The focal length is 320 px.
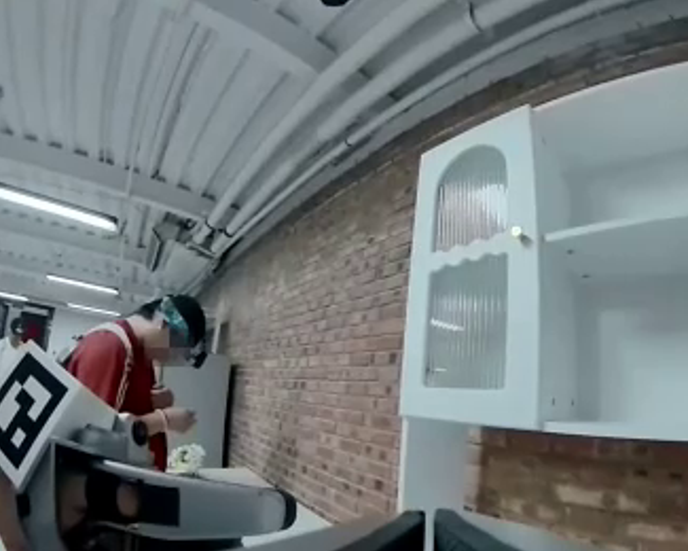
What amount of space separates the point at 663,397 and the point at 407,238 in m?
1.002

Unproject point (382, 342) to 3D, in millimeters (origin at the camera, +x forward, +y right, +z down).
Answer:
(1178, 138, 246)

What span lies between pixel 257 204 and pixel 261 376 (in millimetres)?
1140

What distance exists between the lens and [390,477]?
937 millimetres

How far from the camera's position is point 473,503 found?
0.669 meters

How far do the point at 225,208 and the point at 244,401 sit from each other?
1.356m

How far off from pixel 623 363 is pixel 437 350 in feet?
1.290

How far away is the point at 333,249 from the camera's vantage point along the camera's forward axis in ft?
5.568

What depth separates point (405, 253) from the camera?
123.4cm

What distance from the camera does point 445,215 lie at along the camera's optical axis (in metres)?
0.680

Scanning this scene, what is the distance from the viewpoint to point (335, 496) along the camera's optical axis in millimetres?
1130

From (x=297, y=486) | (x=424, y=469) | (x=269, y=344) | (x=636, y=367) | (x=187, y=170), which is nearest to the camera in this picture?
(x=636, y=367)

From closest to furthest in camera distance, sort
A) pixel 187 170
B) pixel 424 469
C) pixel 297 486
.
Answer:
1. pixel 424 469
2. pixel 297 486
3. pixel 187 170

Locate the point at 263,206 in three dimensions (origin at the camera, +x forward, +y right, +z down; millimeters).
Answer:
(2308, -555, -476)

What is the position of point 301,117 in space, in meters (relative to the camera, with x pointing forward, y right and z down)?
(1.528, -0.215, -0.735)

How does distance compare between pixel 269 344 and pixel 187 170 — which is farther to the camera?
pixel 187 170

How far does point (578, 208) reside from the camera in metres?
0.654

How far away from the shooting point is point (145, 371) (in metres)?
1.064

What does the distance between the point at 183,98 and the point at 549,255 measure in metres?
2.278

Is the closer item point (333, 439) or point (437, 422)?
point (437, 422)

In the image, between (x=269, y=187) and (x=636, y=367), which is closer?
(x=636, y=367)

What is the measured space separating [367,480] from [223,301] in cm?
262.3

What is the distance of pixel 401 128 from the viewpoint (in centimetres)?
155.0
